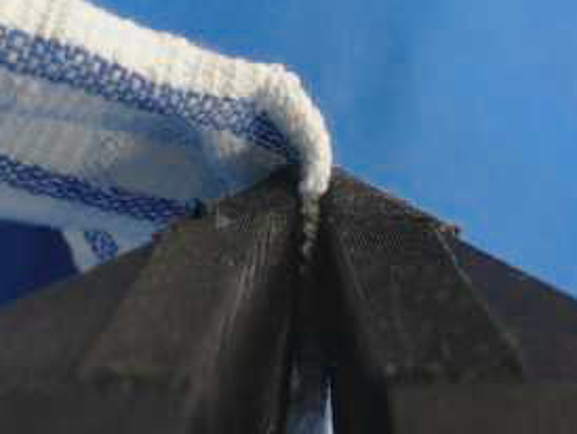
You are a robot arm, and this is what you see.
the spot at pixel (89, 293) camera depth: 0.114m
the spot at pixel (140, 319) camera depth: 0.106m
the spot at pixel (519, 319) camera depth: 0.107m
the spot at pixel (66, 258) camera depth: 0.239m
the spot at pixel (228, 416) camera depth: 0.108m
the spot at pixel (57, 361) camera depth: 0.098m
